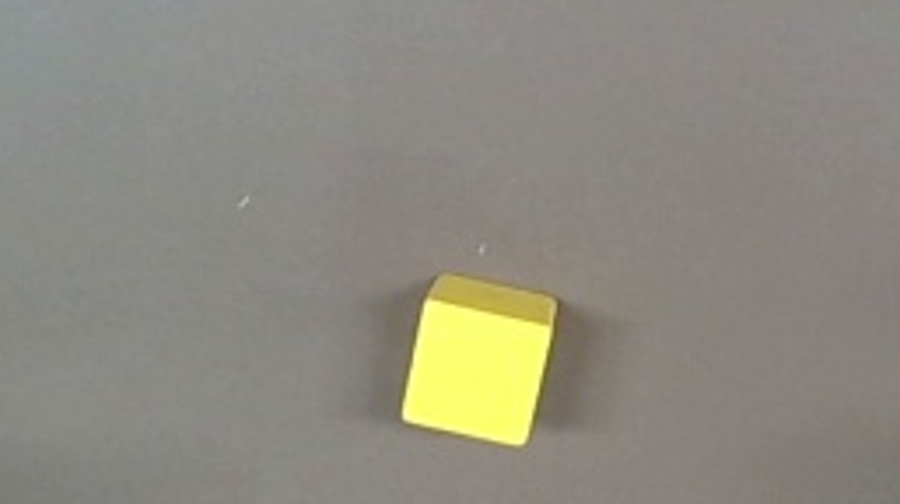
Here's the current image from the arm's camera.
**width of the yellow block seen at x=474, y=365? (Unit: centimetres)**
roughly 5.3 centimetres

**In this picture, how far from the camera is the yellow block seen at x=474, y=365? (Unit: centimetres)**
roughly 51.4 centimetres

